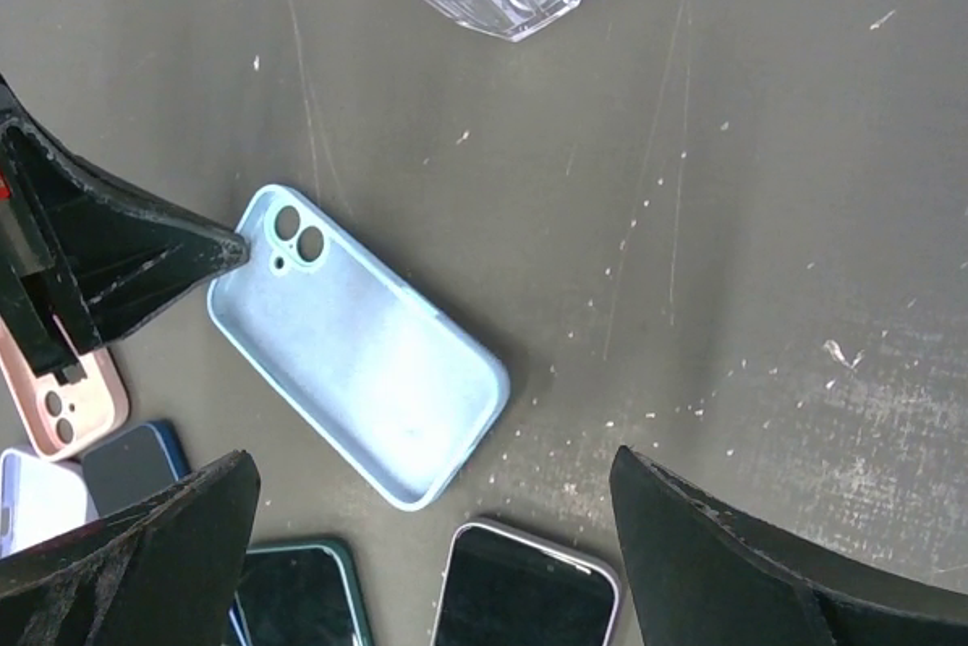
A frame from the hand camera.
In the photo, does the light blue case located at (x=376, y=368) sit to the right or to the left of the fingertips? left
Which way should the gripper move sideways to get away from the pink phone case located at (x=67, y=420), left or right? right
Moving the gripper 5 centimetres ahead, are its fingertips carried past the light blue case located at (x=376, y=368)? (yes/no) no
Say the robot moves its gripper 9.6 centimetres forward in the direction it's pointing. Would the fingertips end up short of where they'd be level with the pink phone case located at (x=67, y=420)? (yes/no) yes
